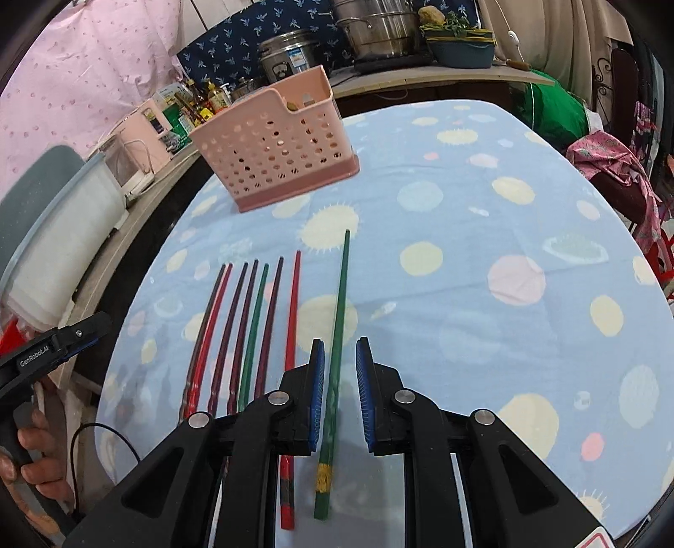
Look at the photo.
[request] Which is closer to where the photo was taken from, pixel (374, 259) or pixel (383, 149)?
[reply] pixel (374, 259)
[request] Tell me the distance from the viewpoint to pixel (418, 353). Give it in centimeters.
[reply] 16.1 cm
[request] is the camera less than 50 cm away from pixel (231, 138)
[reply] yes
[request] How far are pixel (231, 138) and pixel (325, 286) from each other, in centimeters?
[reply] 21.7 cm
